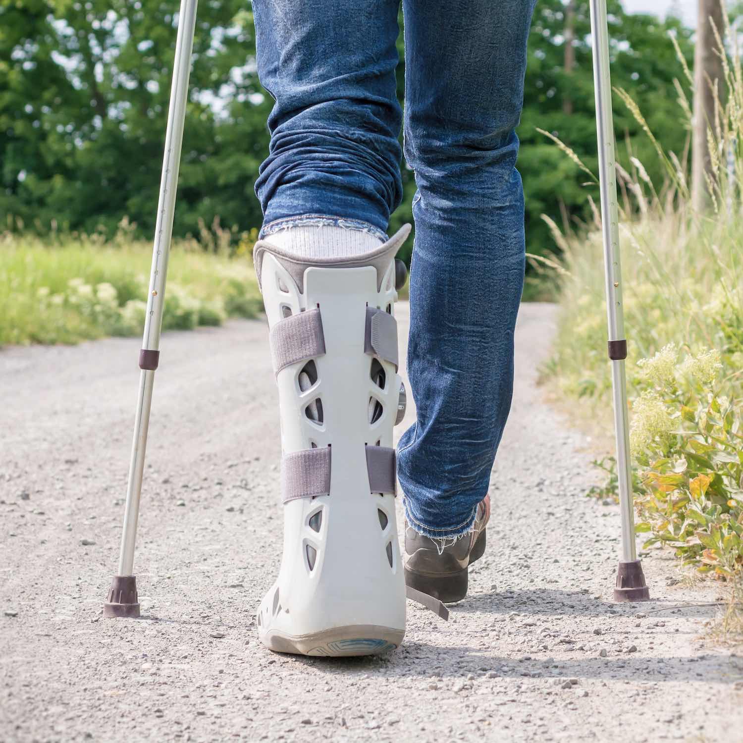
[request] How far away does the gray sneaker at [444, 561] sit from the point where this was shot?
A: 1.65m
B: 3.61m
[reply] A
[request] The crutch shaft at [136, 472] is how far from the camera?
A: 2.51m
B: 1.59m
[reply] B
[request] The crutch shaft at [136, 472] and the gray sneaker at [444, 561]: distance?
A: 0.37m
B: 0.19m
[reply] A
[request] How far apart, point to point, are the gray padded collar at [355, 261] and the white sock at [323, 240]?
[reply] 0.04m.
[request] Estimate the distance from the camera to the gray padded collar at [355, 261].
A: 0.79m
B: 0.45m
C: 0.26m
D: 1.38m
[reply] D
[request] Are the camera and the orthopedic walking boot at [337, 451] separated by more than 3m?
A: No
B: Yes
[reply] A
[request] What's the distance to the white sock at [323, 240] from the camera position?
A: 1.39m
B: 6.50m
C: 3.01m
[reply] A
